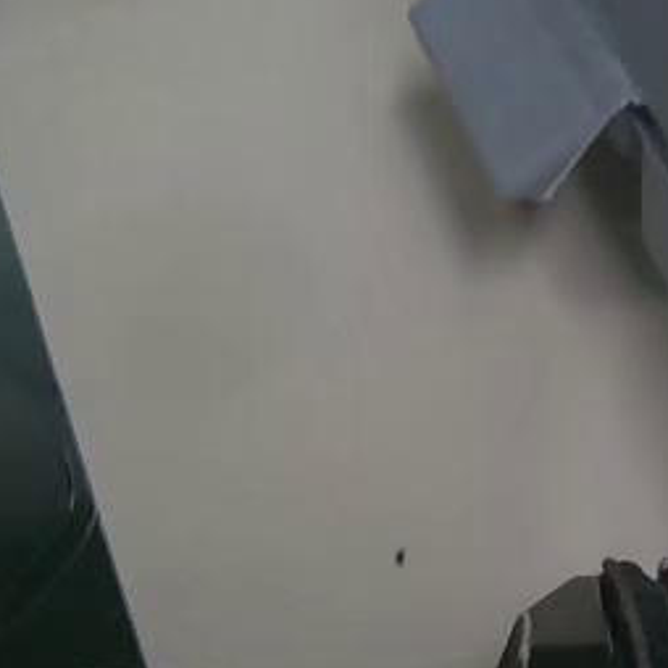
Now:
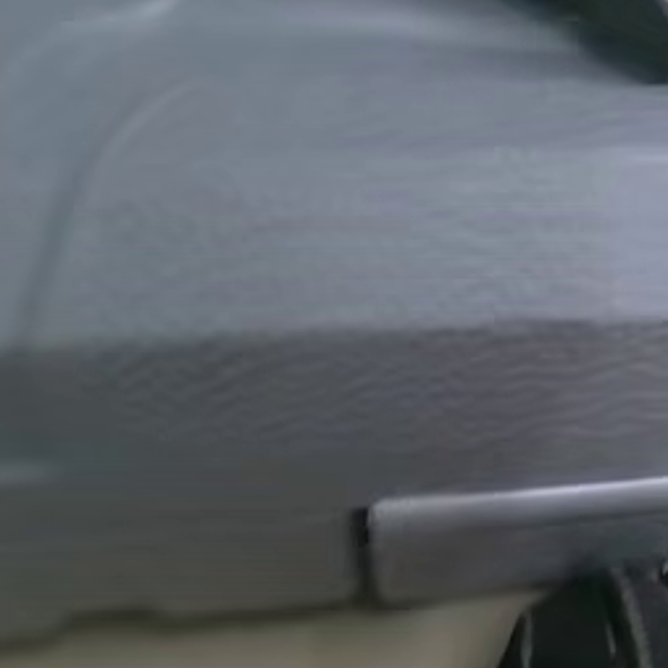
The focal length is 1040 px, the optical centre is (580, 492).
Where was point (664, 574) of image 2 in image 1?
on the gripper
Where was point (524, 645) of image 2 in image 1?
on the gripper
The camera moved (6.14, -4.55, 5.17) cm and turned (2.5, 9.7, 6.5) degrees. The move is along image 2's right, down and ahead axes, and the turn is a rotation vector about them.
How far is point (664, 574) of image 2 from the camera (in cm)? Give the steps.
Same point in image 1: it moves with the camera, so can't triangulate
Depth ≈ 8.5 cm
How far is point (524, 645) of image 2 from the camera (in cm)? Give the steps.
Same point in image 1: it moves with the camera, so can't triangulate
Depth ≈ 7.5 cm
